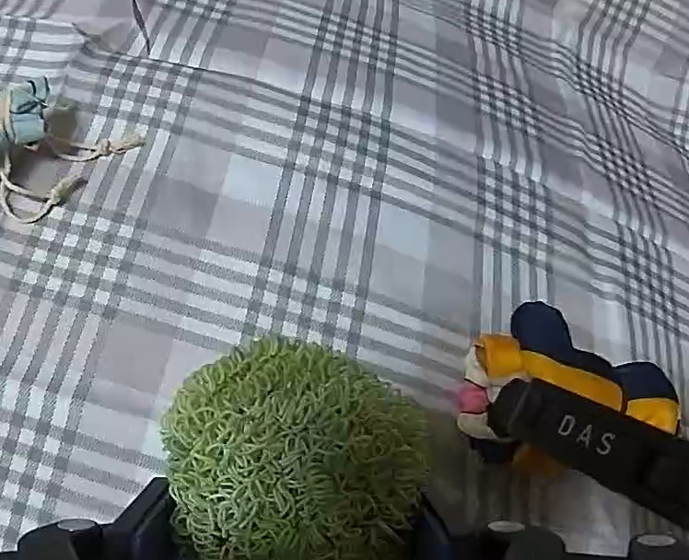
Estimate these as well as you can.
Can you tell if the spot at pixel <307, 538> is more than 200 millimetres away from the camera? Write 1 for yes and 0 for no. 0
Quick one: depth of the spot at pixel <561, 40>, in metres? 0.478 metres
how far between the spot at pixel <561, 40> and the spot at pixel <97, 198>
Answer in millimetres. 366 millimetres
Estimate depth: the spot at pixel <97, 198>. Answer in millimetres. 272 millimetres
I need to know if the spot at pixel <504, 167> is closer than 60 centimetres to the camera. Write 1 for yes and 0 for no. 1
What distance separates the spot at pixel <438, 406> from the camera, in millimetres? 272 millimetres
